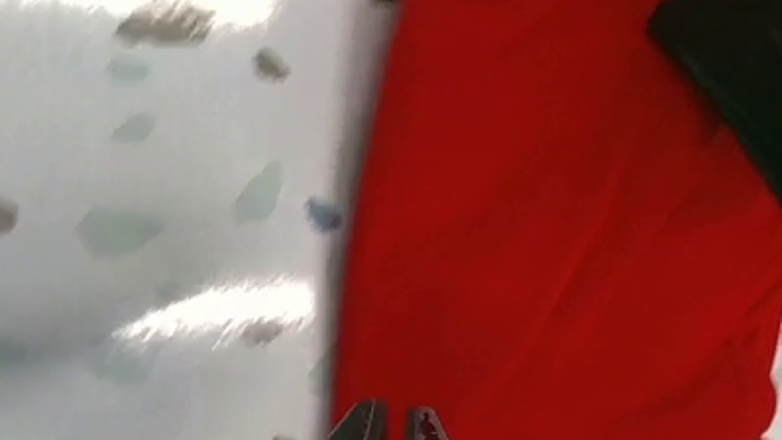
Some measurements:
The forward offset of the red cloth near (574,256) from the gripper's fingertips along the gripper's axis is 8 centimetres.
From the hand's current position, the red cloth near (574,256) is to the right.
